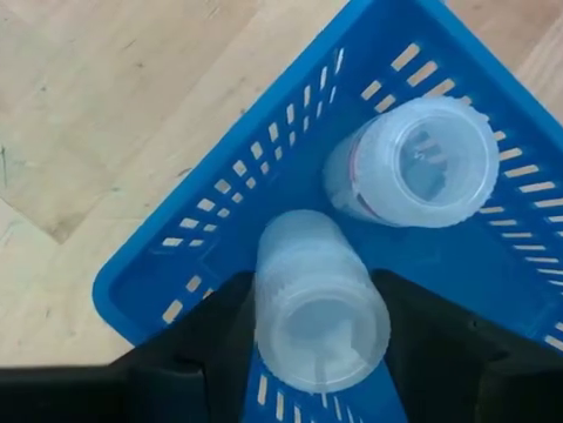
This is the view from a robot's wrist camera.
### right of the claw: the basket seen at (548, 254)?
yes

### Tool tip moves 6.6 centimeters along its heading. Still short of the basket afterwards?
no

